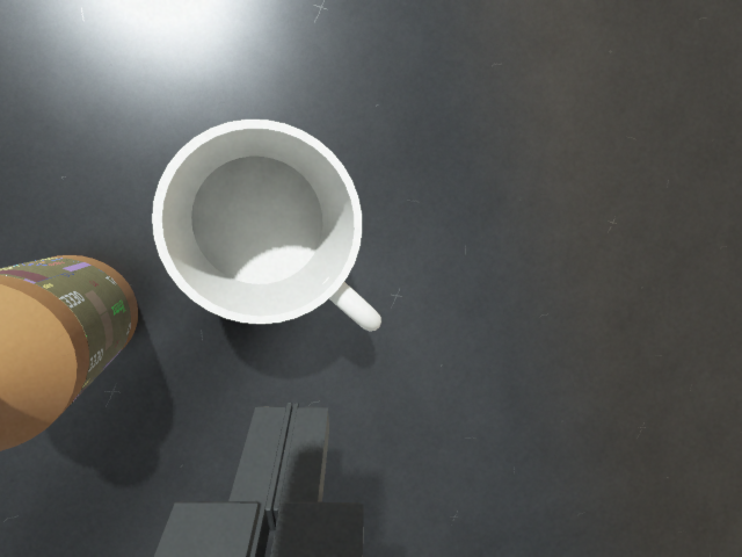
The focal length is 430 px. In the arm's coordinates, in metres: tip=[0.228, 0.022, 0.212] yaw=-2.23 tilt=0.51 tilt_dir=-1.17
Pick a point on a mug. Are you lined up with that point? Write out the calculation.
Mug: at (260, 224)
Spot straight below the gripper: (273, 318)
Error right in the picture: about -0.005 m
Error up in the picture: about 0.054 m
Picture right, in the arm's axes = (cos(yaw), sin(yaw)) = (cos(-2.23), sin(-2.23)) = (-0.612, -0.790)
Picture up, in the arm's axes = (-sin(yaw), cos(yaw)) = (0.790, -0.612)
Move = error right * picture right + error up * picture up = -0.005 * (-0.612, -0.790) + 0.054 * (0.790, -0.612) = (0.046, -0.029) m
Target = tip + move = (0.228, 0.022) + (0.046, -0.029) = (0.274, -0.007) m
Length of the move = sqrt(0.046^2 + (-0.029)^2) = 0.054 m
Lined up (within 0.02 m)? 0.054 >= 0.02, so no
